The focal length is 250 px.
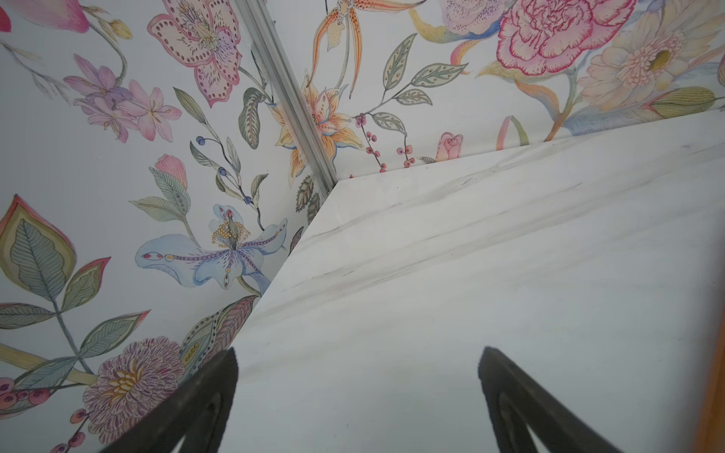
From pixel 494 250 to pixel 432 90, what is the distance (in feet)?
0.975

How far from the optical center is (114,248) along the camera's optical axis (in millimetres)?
283

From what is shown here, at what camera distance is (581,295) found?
0.212 meters

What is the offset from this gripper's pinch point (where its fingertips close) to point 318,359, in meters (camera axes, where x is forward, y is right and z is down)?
(0.160, -0.041, 0.081)

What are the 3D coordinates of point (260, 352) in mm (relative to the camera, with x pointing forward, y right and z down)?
(289, -112, 140)

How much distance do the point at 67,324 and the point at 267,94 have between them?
433 mm

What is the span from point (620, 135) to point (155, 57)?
0.634 m

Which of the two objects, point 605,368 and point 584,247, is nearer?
point 605,368

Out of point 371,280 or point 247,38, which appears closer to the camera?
point 371,280

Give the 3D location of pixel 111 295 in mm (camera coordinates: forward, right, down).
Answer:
(278, -272, 76)

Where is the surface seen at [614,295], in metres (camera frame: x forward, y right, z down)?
(0.203, 0.205, 0.056)

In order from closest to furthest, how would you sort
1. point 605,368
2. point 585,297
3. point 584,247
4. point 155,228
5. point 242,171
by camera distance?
1. point 605,368
2. point 585,297
3. point 584,247
4. point 155,228
5. point 242,171

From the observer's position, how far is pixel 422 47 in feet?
1.364

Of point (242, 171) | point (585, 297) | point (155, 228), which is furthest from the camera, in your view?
point (242, 171)

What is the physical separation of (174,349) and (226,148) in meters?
0.283

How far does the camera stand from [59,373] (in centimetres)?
24.2

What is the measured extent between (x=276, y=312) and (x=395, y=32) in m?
0.443

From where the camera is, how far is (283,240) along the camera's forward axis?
520 mm

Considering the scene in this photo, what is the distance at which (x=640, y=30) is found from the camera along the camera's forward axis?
328 millimetres

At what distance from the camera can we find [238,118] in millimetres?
444

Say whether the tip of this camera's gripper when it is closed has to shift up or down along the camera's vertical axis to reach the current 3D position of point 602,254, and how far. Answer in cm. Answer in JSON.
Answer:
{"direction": "up", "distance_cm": 2.2}

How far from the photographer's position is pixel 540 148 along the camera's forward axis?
0.392 m

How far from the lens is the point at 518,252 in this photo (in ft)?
0.872

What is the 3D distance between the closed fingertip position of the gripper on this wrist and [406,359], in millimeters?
151

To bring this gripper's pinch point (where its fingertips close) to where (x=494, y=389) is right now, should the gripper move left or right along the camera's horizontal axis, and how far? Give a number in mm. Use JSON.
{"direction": "right", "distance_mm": 48}

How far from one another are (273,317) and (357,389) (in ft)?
0.499

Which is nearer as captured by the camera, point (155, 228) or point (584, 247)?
point (584, 247)
